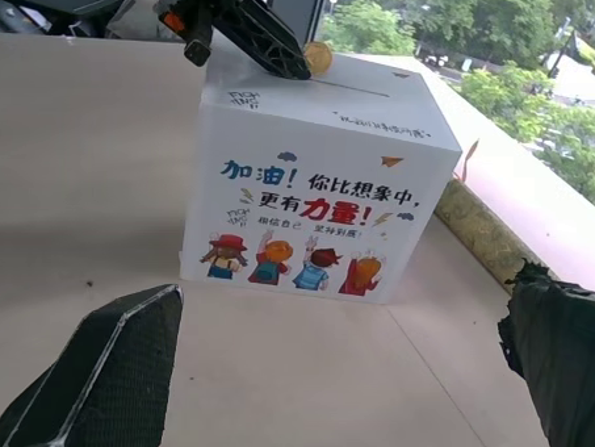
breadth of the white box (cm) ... 16.5
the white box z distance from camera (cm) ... 34.2
